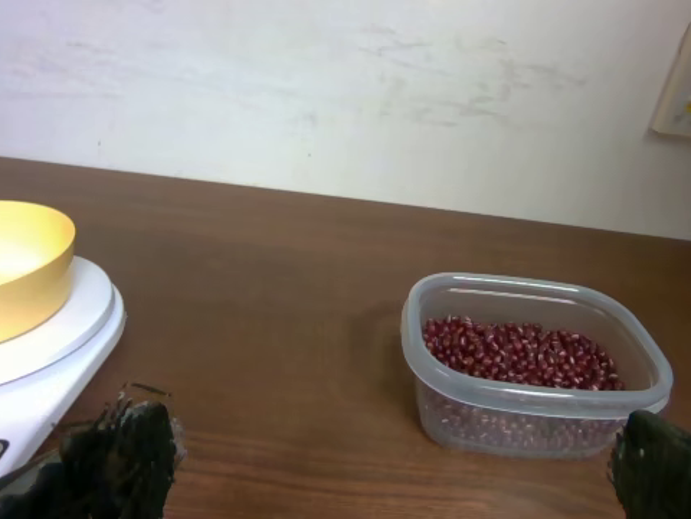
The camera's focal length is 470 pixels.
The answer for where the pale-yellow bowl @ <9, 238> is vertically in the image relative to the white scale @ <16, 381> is up.
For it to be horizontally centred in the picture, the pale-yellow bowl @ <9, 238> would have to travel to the right.
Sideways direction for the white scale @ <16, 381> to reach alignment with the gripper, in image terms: right.
